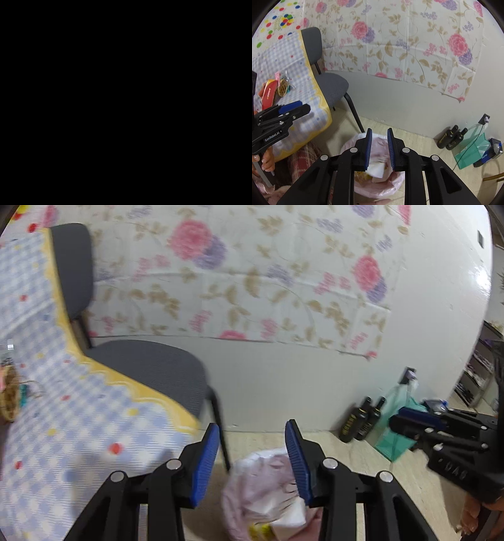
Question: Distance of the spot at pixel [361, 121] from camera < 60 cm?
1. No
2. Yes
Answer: 1

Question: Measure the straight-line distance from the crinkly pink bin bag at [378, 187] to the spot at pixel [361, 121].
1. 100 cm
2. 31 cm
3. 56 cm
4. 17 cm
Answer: 3

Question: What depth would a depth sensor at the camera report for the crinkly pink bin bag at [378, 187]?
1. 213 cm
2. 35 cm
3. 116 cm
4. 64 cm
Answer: 2

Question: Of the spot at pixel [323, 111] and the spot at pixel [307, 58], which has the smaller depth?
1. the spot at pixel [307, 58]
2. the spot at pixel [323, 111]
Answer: 2

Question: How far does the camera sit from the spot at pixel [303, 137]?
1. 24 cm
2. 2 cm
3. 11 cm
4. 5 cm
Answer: 1

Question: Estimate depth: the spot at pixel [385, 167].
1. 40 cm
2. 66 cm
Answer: 1

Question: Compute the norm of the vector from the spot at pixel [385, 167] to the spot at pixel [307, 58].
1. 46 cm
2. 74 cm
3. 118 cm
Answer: 2

